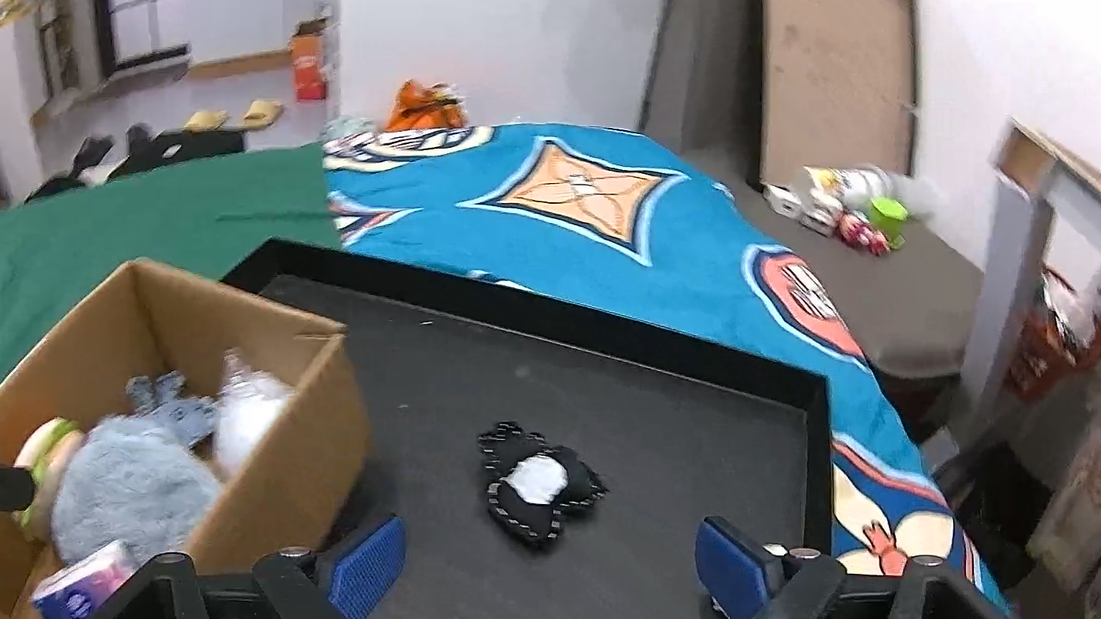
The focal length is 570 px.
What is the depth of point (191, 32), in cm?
185.1
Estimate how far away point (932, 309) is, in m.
0.54
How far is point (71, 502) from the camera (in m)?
0.17
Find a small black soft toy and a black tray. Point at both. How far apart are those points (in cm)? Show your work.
Small black soft toy: at (539, 483), depth ≈ 27.6 cm
Black tray: at (692, 427), depth ≈ 33.1 cm
Gap in the image plane ≈ 9.2 cm
Depth gap = 33.1 − 27.6 = 5.5 cm
Total distance = √(gap in the image plane² + depth gap²) = √(9.2² + 5.5²) = 10.7 cm
